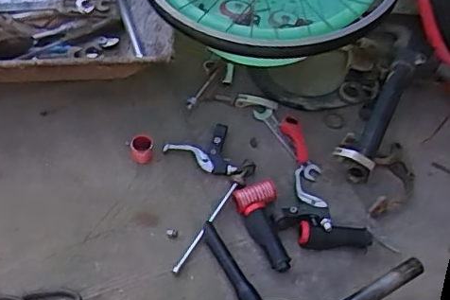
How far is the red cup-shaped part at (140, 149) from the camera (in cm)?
83.4
